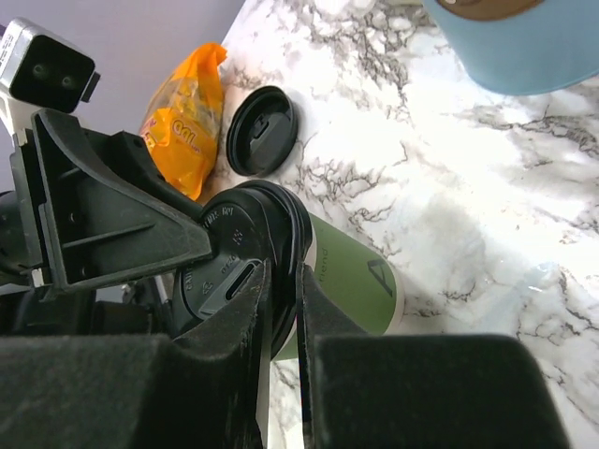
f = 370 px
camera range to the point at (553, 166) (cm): 19.0
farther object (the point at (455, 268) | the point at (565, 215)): point at (455, 268)
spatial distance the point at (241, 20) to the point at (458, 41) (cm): 40.1
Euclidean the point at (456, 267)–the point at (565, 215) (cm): 6.0
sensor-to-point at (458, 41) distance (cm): 19.5
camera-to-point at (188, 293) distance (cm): 18.3
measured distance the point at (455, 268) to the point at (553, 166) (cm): 7.3
